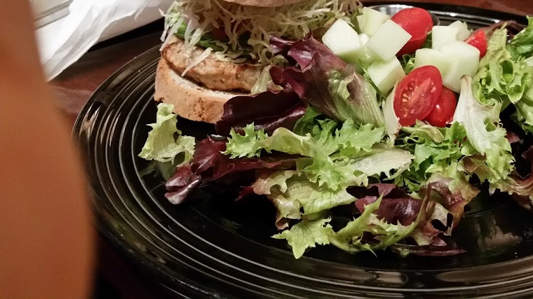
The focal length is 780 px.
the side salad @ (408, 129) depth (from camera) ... 36.9 centimetres
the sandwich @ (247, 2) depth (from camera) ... 40.4 centimetres
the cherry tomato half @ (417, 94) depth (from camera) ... 37.7 centimetres
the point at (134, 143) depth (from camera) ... 36.8 centimetres
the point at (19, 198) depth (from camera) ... 18.9 centimetres
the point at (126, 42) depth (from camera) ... 49.0 centimetres
